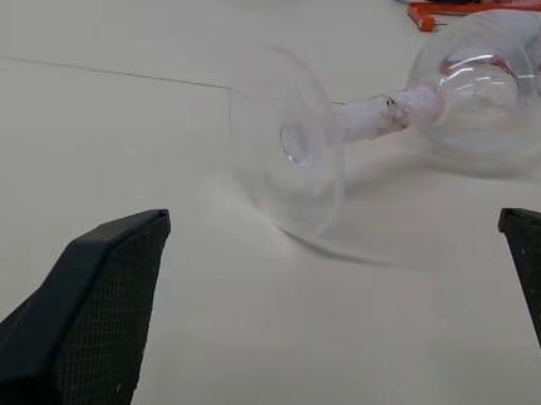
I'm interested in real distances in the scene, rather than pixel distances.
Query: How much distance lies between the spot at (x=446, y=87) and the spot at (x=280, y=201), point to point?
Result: 9.7 centimeters
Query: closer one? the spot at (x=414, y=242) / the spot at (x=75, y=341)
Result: the spot at (x=75, y=341)
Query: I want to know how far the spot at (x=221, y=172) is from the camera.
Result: 22.5 centimeters
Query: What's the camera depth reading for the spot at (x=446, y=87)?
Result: 22.7 centimeters
